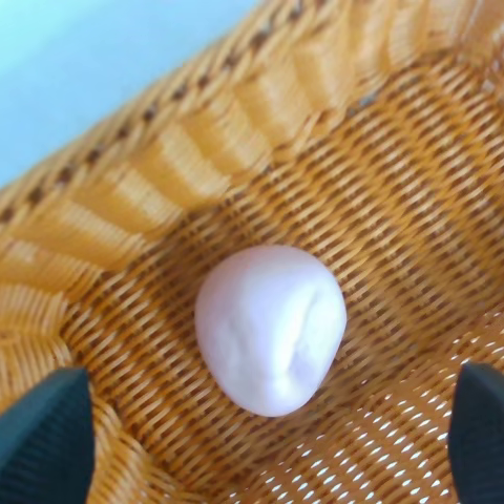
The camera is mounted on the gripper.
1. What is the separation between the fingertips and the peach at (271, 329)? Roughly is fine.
Estimated at 11 cm.
